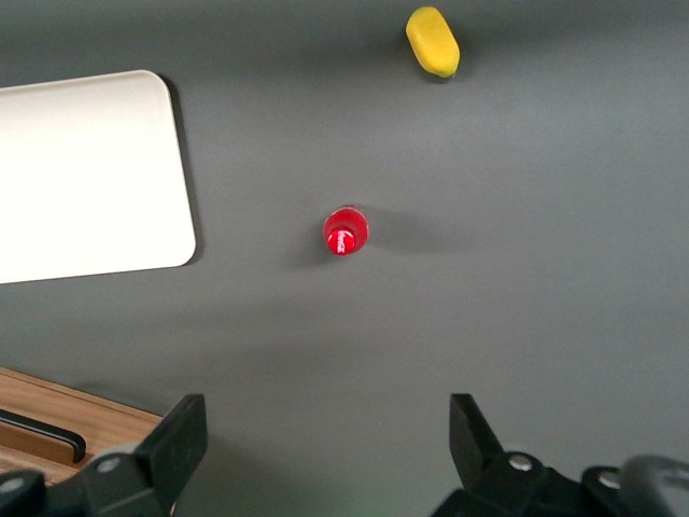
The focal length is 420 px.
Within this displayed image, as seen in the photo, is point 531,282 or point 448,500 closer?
point 448,500

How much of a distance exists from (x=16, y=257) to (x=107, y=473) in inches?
26.61

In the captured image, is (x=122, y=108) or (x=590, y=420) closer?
(x=122, y=108)

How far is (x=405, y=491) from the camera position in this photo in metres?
0.650

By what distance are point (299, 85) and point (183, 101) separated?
0.160 metres

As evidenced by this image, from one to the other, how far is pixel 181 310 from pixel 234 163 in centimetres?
23.1

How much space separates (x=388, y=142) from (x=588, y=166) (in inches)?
10.59

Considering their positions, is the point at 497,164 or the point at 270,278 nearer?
the point at 497,164

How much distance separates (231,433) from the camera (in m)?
0.645

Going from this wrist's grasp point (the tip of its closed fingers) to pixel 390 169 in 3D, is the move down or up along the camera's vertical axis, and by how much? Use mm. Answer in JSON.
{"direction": "up", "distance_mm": 174}

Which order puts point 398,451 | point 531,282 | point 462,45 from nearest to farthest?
point 462,45
point 531,282
point 398,451

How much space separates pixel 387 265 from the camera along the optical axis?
0.586m

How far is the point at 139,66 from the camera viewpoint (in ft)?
1.808

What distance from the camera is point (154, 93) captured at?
55.5cm

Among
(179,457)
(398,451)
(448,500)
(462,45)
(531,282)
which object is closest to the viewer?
(448,500)

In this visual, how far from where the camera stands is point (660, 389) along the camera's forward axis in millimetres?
601

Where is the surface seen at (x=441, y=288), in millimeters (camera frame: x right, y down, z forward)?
(131, 41, 588)

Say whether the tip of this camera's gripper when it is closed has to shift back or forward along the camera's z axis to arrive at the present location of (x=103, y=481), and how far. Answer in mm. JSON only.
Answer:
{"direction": "back", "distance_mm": 63}

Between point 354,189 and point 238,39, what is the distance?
9.73 inches

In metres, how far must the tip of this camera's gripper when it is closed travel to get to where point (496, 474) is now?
0.077

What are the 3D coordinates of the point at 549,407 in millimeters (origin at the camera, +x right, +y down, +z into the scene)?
(298, 222, 614)

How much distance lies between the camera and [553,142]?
21.48 inches

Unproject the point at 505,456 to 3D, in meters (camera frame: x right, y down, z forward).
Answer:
(0.037, 0.047, 0.098)

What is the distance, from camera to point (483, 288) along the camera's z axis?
58.5 cm

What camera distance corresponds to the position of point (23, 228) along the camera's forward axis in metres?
0.600

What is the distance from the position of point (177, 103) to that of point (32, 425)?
45.5 cm

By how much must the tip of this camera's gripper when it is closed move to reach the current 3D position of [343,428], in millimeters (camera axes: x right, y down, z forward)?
(1, 206, 480)
